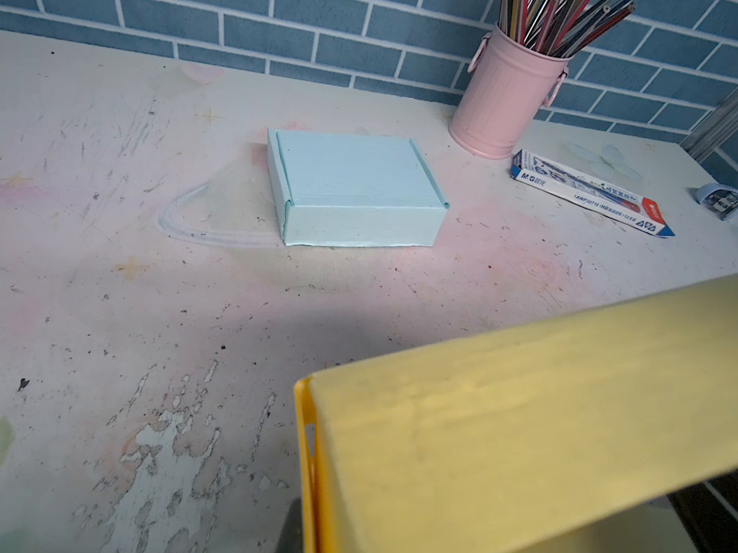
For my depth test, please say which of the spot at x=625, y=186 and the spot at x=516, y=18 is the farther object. The spot at x=625, y=186, I'd say.
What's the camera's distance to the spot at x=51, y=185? I'd say 28.6 centimetres.
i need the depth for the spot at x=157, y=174 The camera is 33.1 centimetres from the spot at x=157, y=174.
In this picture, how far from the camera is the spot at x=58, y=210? Somewhere near 27.3 centimetres.
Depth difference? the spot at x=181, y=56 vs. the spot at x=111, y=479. Depth difference is 31.7 centimetres.
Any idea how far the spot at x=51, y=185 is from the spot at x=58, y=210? Roughly 3.2 centimetres.
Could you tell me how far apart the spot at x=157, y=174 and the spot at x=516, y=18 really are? Close to 40.4 centimetres.
